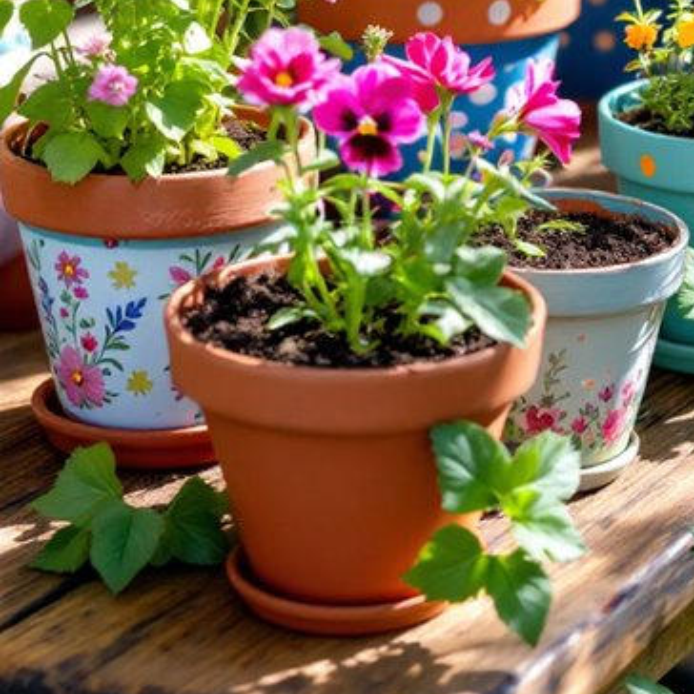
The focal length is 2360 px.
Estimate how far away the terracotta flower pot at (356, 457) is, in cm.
123.4
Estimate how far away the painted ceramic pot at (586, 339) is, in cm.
141.3
